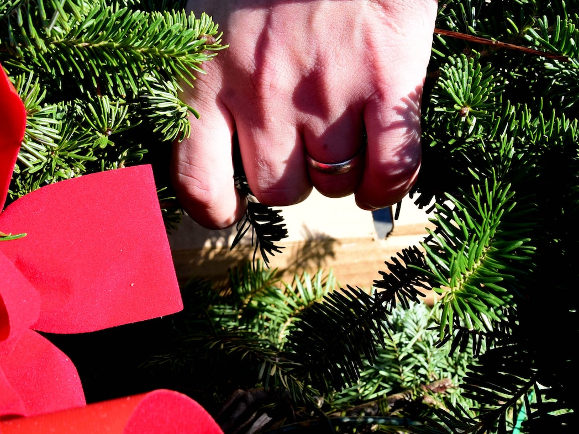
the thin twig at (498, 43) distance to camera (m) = 0.408
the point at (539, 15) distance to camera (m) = 0.420
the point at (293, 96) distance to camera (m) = 0.418
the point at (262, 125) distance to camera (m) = 0.424
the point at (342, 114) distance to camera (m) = 0.420
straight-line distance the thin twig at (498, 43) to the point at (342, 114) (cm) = 6.9
